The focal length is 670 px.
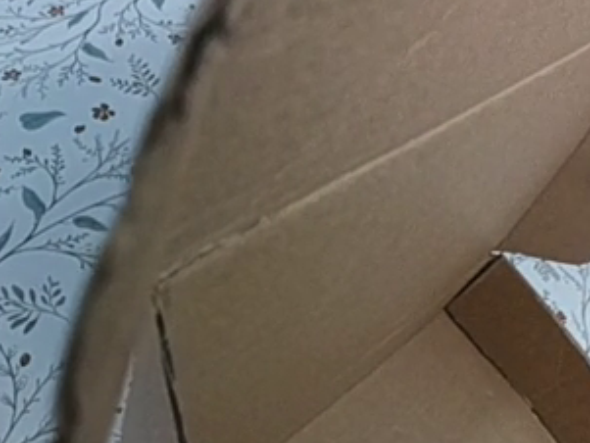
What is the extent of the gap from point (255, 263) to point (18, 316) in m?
0.288

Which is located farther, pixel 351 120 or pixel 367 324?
pixel 367 324

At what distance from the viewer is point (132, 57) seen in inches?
19.84

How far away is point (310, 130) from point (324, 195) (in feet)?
0.071

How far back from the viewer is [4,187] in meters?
0.401

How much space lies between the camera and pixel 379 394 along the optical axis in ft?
1.182

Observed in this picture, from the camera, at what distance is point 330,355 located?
0.228 metres

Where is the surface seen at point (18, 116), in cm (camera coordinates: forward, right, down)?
(44.0, -19.3, -7.6)

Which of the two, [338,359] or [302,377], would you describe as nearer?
[302,377]

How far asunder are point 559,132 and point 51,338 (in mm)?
277

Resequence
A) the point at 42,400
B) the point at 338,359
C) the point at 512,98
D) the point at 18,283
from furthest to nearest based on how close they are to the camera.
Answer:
the point at 18,283
the point at 42,400
the point at 338,359
the point at 512,98

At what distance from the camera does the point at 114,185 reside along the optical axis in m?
0.423

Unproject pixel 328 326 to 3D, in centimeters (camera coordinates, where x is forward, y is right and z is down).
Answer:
(18.6, 1.0, 2.9)

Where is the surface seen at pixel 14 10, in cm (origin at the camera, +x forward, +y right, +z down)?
(51.1, -23.1, -18.2)

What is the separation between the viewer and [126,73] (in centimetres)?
49.1

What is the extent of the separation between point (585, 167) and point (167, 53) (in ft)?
1.106

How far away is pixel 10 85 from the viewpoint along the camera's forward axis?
0.457m

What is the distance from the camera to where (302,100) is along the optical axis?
0.250 ft

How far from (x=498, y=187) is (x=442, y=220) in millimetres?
41

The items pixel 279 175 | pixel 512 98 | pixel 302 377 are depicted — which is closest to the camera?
pixel 279 175

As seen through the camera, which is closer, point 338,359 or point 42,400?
point 338,359

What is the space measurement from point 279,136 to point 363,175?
3.5 cm

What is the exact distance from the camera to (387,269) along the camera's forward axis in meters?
0.185
